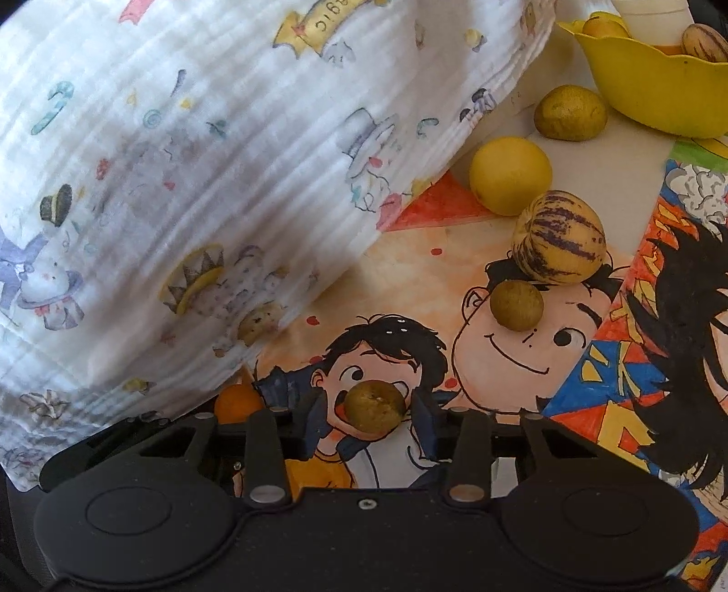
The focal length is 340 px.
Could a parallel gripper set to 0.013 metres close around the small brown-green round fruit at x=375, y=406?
No
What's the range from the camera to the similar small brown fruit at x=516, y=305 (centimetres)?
~15.6 centimetres
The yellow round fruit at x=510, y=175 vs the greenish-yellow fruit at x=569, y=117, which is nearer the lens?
The yellow round fruit
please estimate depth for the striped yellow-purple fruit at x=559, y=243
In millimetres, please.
~138 millimetres
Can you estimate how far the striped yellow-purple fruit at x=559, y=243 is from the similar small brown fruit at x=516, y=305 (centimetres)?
~3.7 centimetres
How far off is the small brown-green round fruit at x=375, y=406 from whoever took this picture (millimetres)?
~152 millimetres
